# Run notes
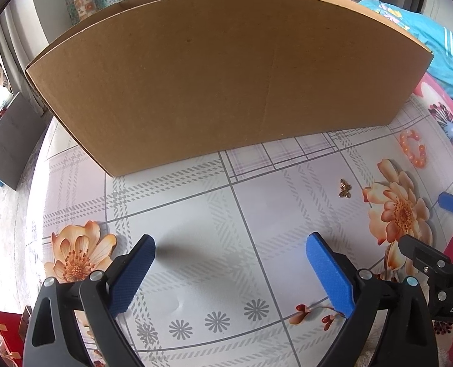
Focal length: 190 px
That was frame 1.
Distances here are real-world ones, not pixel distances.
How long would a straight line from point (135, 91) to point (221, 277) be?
11.4 cm
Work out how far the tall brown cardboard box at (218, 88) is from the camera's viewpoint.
9.1 cm
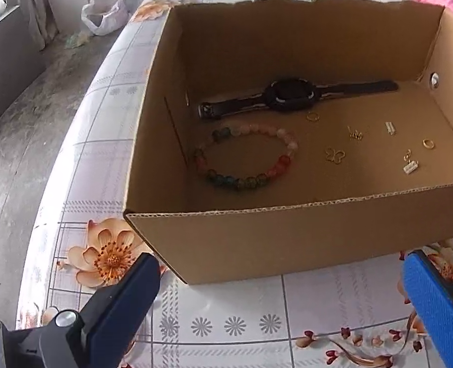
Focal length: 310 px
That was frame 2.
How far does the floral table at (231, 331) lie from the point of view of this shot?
19.9 cm
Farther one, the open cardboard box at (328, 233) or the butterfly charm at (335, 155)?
the butterfly charm
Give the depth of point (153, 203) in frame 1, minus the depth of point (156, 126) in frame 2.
-5.7 cm
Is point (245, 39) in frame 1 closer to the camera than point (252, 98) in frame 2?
yes
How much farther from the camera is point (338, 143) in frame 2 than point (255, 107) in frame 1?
16.7 cm
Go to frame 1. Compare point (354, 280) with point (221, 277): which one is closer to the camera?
point (354, 280)
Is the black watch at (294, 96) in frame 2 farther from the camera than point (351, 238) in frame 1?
yes
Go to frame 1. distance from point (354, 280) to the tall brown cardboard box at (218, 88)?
11.1 cm
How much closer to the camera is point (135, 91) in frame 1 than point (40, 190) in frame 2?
81.3 cm
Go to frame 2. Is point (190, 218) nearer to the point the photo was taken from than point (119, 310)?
no
